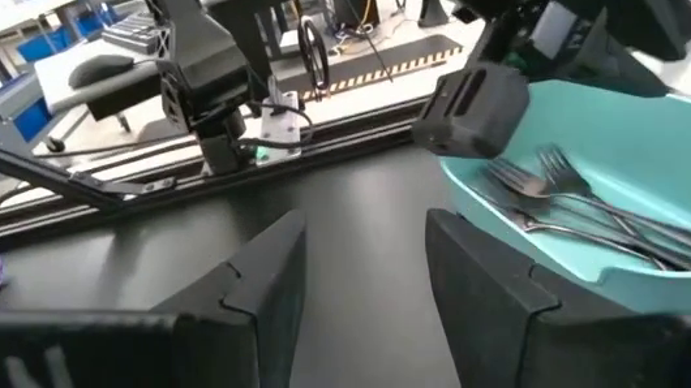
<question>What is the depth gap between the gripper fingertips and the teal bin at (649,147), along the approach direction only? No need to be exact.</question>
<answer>0.19 m from the fingertips.</answer>
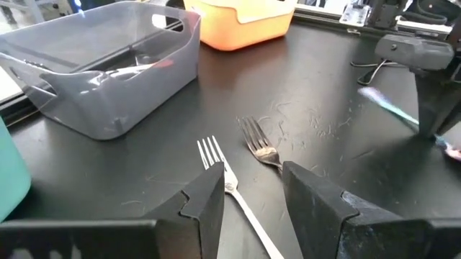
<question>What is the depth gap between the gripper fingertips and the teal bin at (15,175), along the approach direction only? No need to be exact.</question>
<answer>0.05 m from the fingertips.</answer>
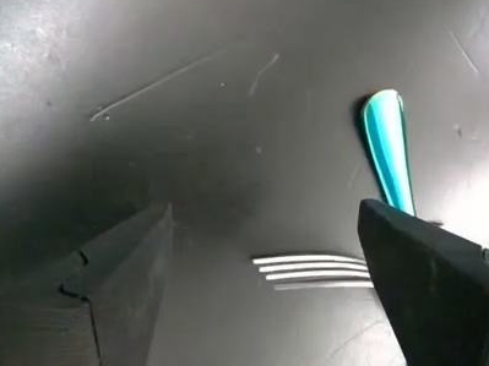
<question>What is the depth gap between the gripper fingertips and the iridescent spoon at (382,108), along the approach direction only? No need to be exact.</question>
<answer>0.05 m from the fingertips.</answer>
